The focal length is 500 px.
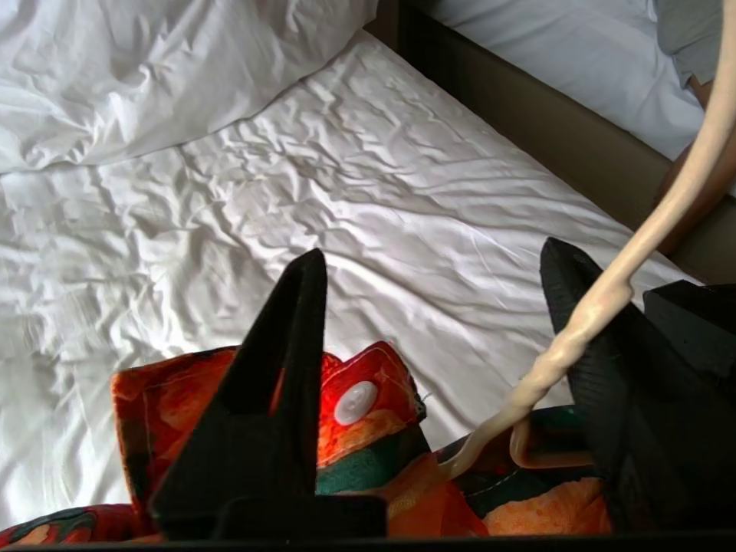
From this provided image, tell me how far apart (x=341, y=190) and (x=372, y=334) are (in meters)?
0.246

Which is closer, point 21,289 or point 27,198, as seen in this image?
point 21,289

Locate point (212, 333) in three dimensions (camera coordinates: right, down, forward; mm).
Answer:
(-171, 63, 553)

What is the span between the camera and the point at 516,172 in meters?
0.726

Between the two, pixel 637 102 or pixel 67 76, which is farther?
pixel 637 102

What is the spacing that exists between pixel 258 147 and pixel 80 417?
45.7 centimetres

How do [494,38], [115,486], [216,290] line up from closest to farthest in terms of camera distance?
1. [115,486]
2. [216,290]
3. [494,38]

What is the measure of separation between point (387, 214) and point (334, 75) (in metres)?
0.380

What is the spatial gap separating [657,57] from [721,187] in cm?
33.3

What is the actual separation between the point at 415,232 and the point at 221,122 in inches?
15.30

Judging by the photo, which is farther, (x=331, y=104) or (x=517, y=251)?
(x=331, y=104)

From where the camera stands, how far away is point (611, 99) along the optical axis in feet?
4.111

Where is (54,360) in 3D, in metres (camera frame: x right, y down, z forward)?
(-0.334, 0.091, 0.537)

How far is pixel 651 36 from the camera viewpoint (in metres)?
1.096

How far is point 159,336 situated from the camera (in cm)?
55.5

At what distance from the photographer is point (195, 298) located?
0.586 meters

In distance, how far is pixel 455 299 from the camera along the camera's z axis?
573mm

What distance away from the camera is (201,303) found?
1.904 feet

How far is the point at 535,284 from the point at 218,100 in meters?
0.556

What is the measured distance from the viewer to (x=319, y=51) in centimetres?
89.4

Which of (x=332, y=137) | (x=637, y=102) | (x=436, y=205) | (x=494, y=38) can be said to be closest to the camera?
(x=436, y=205)

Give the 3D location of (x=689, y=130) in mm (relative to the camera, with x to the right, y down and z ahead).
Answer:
(729, -330, 1087)

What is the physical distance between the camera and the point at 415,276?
597mm
